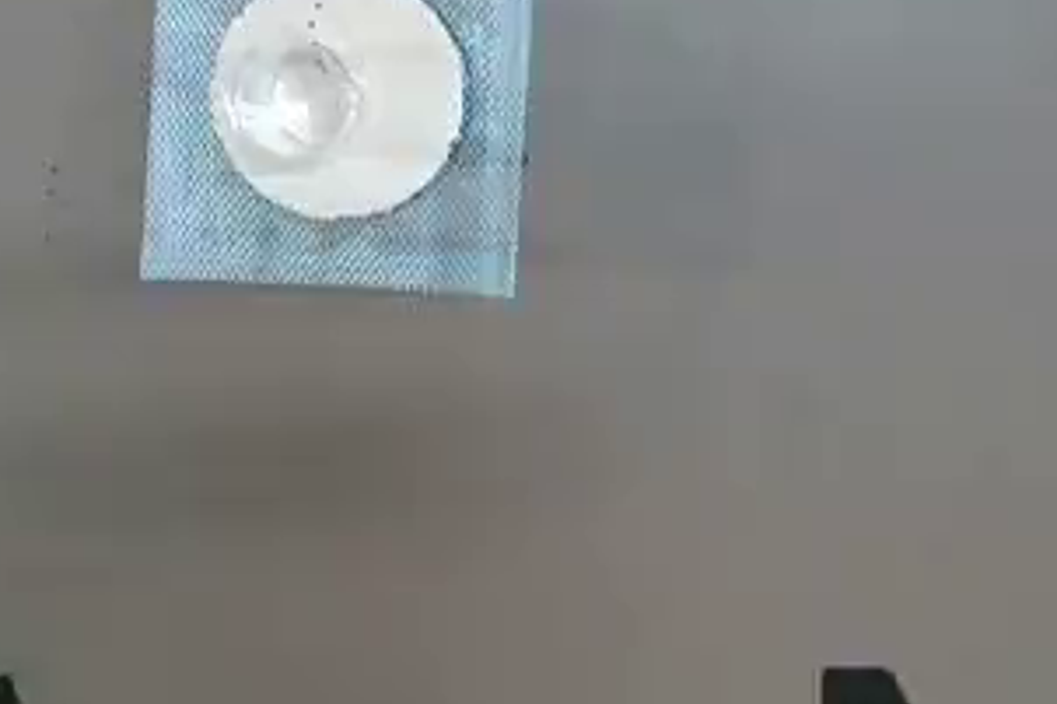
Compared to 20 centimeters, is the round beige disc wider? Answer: No.
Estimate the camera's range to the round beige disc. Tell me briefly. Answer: The camera is 44.3 centimeters from the round beige disc.
